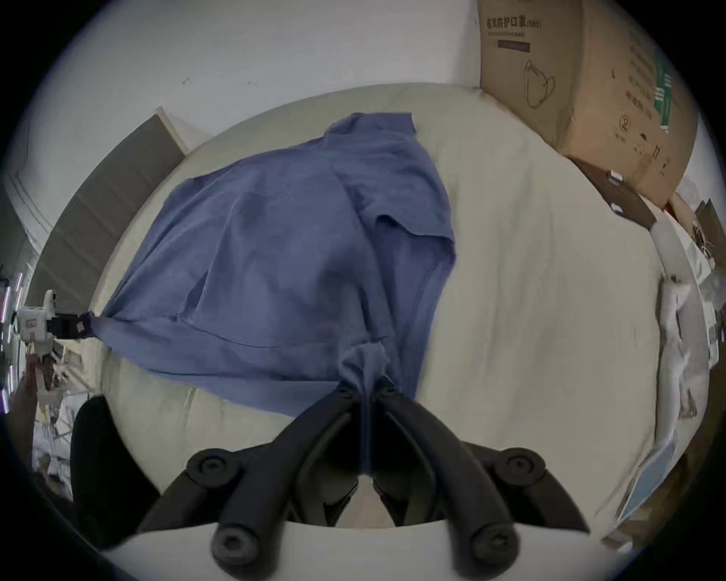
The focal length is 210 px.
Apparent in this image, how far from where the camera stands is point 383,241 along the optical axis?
0.190 m

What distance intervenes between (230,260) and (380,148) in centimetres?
23.1

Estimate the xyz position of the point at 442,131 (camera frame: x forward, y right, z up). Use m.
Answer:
(0.277, 0.132, 0.264)

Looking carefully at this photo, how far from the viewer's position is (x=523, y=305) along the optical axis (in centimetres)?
13.4

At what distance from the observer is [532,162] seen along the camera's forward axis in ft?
0.710

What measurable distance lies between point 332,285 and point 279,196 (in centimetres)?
15.1

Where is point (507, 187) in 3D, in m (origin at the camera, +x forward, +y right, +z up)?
(0.193, 0.167, 0.119)

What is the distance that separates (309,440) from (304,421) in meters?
0.012

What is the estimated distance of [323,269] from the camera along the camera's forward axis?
0.178m

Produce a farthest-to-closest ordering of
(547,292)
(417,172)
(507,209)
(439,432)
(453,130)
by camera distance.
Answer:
(453,130) > (417,172) > (507,209) > (547,292) > (439,432)

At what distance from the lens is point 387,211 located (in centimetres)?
19.5

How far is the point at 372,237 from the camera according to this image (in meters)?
0.193

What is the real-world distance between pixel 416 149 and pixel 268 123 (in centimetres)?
58.2

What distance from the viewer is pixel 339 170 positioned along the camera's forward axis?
23.6 centimetres

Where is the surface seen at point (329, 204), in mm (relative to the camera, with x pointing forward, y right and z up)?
(210, -35, 90)

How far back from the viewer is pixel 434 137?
10.45 inches

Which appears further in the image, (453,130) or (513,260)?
(453,130)

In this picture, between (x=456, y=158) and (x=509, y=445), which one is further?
(x=456, y=158)

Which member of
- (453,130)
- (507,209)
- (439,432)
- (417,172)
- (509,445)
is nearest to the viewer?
(439,432)

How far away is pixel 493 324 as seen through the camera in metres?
0.136

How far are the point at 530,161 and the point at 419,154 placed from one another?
0.185 m

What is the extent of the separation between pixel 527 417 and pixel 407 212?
19.7 centimetres

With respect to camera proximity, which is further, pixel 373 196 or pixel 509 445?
pixel 373 196
